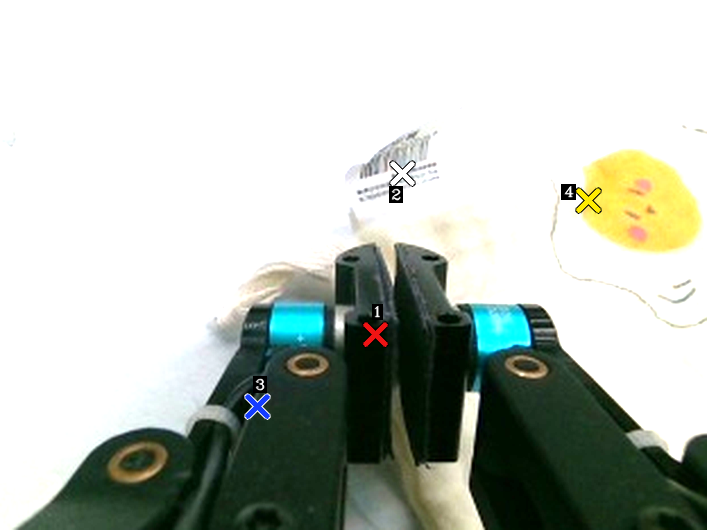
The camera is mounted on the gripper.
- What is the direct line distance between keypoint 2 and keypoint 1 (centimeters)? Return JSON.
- {"result_cm": 4.8}
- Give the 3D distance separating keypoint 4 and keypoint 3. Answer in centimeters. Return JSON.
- {"result_cm": 11.9}
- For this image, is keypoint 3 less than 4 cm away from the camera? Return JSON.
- {"result": false}
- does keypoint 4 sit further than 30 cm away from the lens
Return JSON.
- {"result": false}
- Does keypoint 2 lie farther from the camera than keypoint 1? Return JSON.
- {"result": true}
